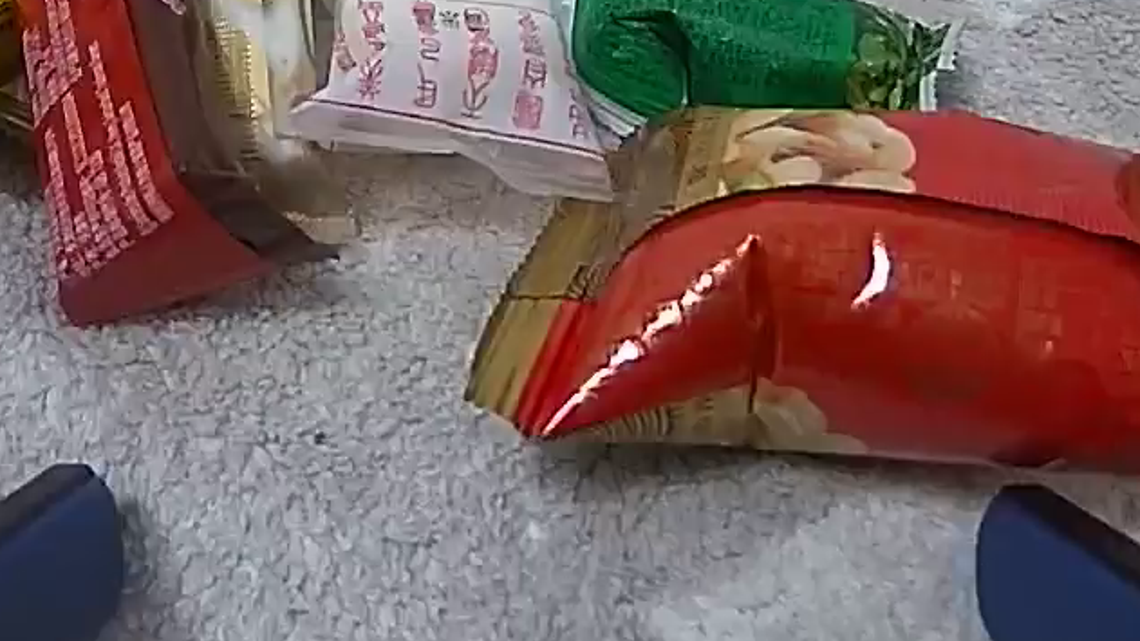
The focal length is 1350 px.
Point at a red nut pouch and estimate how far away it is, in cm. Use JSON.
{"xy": [922, 286], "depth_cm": 14.3}
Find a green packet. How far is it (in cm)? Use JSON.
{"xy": [671, 33], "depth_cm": 19.7}
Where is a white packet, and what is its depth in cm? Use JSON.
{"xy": [441, 51], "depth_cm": 18.9}
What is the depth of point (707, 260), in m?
0.147
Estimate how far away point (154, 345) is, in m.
0.171
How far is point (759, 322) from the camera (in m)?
0.146
